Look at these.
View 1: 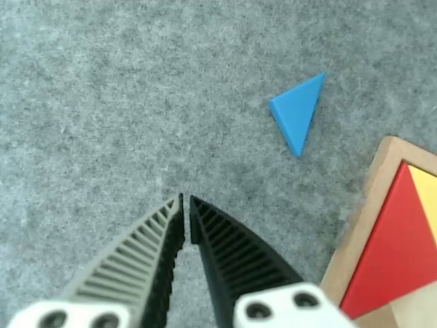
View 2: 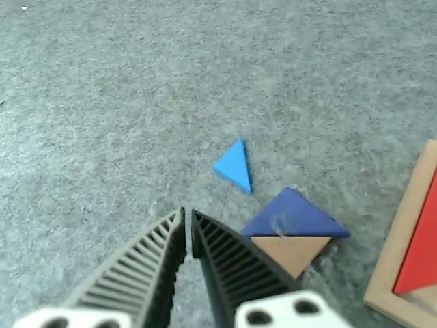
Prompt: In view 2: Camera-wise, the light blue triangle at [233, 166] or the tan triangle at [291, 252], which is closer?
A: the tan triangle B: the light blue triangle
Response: A: the tan triangle

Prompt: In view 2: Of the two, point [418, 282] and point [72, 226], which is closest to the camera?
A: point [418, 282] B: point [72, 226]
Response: A: point [418, 282]

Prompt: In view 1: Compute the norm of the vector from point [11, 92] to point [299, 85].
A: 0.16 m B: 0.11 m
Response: A: 0.16 m

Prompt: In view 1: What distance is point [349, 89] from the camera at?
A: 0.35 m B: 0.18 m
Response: B: 0.18 m

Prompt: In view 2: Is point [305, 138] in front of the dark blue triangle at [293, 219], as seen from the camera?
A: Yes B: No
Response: B: No

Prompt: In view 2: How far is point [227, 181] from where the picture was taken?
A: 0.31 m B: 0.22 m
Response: B: 0.22 m

